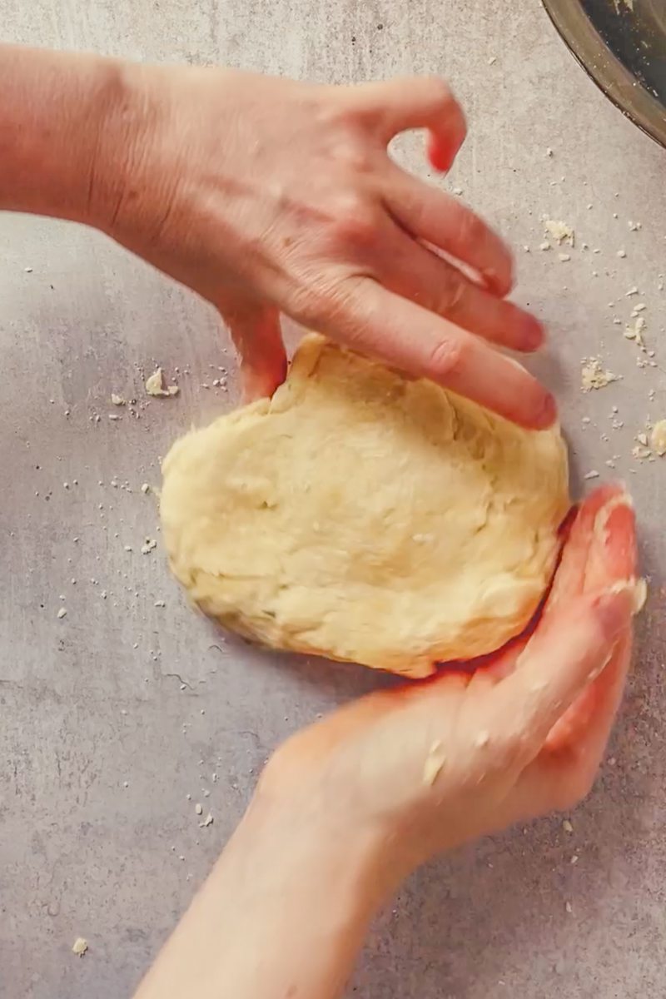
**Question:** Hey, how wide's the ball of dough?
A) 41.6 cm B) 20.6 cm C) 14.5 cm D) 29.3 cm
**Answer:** C

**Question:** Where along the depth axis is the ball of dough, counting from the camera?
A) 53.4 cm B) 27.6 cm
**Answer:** A

